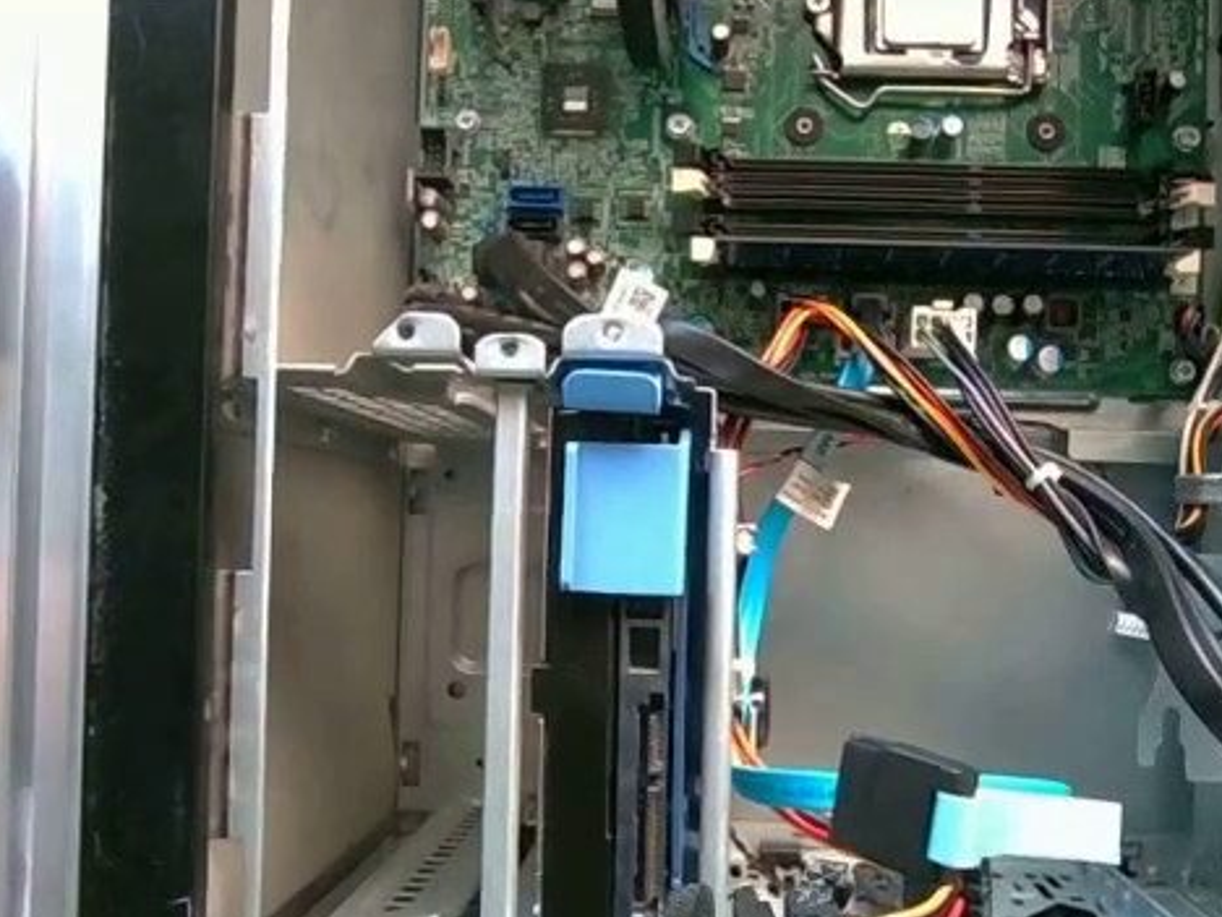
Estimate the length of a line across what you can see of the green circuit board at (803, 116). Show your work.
Actual size ≈ 24.3 cm
Opposite edges: (421, 116), (1205, 116)
Size in pixels = 1205 - 421 = 784 px
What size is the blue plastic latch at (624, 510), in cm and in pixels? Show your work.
Actual size ≈ 2.6 cm
Opposite edges: (622, 593), (627, 444)
Size in pixels = √((627 - 622)² + (593 - 444)²) = 149 px
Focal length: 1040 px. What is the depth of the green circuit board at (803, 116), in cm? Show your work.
Depth = focal length · actual size / size in pixels = 1040 · 24.3 / 784 = 32.2 cm
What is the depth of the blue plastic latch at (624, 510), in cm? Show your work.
Depth = focal length · actual size / size in pixels = 1040 · 2.6 / 149 = 18.1 cm
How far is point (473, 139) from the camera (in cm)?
32.0
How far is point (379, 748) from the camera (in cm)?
30.4
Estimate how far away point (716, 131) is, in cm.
31.9
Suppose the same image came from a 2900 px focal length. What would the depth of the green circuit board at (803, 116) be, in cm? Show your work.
Depth = focal length · actual size / size in pixels = 2900 · 24.3 / 784 = 89.9 cm
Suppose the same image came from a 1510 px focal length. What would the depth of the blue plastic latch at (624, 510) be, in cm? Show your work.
Depth = focal length · actual size / size in pixels = 1510 · 2.6 / 149 = 26.3 cm
